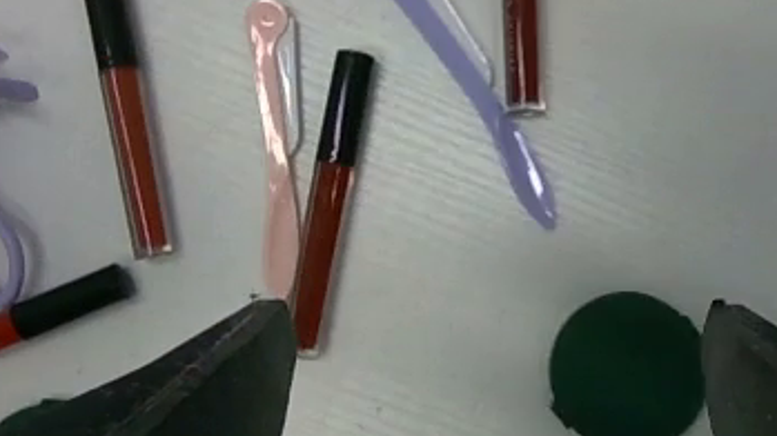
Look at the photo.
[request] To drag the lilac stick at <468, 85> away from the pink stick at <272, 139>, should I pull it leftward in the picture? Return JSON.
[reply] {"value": "no"}
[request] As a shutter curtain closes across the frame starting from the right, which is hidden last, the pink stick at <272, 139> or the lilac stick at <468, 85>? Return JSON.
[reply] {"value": "the pink stick"}
